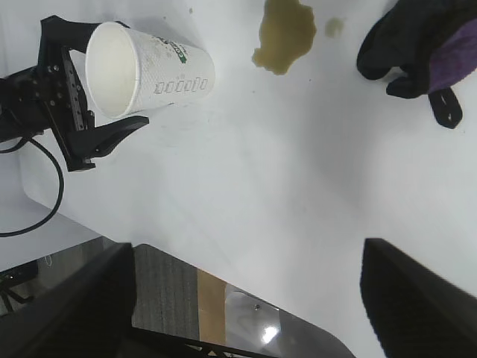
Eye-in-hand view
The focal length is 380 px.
(1) From the viewpoint of someone standing in front of the camera but facing away from the lens, on which side, right or left, does the stain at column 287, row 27 sit relative to the cup?
Solution: right
(2) With x increasing rightward in the image, would sorting the list [the stain, the cup] by ascending x leave it unchanged?
Solution: no
